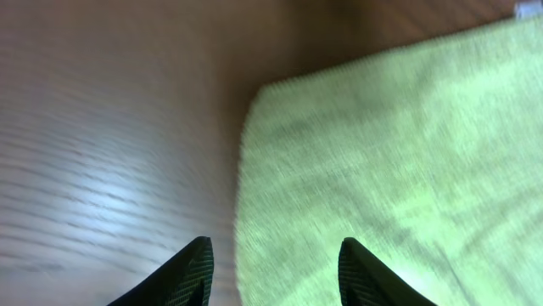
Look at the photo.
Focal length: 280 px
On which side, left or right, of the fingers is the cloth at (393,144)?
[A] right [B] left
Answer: A
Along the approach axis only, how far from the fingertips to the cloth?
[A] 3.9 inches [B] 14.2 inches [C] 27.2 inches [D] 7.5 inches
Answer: A
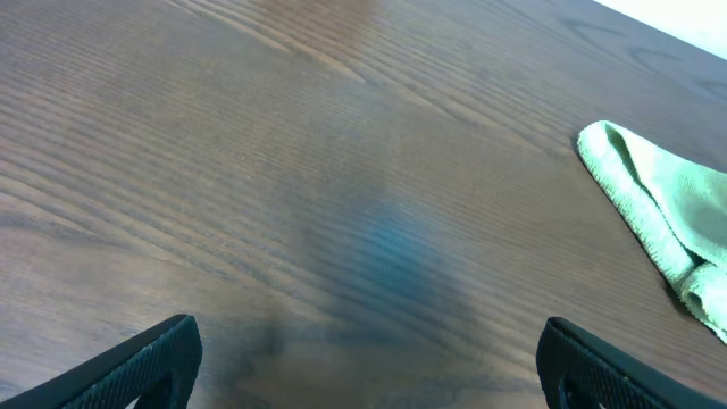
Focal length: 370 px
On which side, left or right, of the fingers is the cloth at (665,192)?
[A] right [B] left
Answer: A
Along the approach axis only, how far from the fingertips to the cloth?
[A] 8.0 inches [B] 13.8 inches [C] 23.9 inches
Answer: A
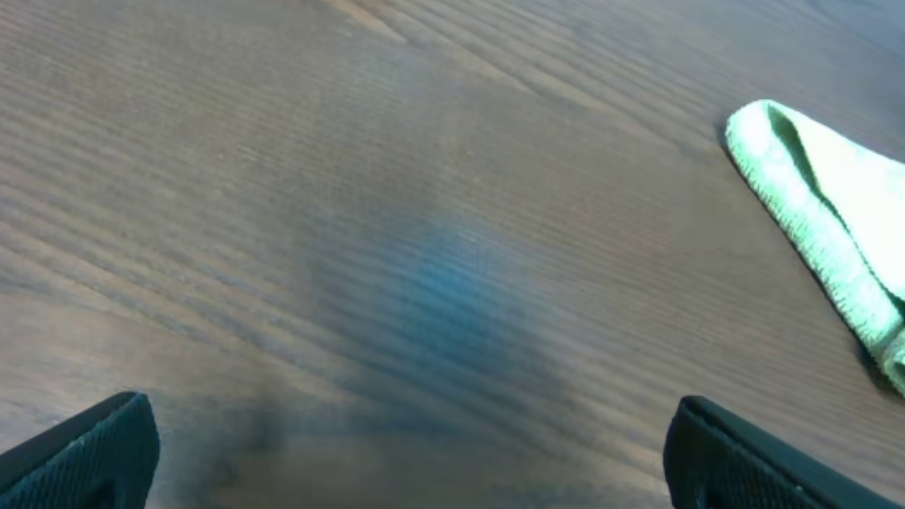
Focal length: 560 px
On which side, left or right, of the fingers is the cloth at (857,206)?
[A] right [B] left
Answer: A
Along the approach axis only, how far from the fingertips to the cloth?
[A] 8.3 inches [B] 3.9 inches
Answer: A
